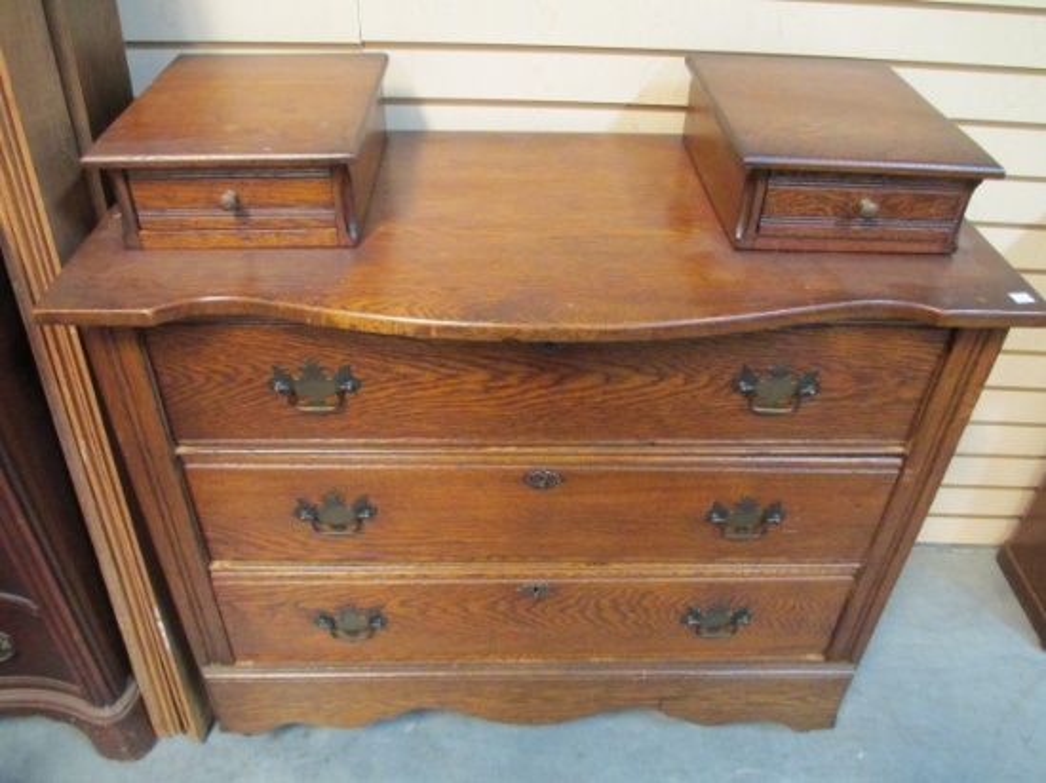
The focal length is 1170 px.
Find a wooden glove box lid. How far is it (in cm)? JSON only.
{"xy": [826, 156], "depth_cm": 119.7}
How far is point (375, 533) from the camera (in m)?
1.386
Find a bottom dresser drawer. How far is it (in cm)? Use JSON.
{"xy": [529, 618], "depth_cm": 148.9}
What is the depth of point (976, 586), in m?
1.933
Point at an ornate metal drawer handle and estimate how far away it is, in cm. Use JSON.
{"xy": [314, 386], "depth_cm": 123.8}
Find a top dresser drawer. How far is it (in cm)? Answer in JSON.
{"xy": [544, 386], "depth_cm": 125.5}
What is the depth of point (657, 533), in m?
1.402
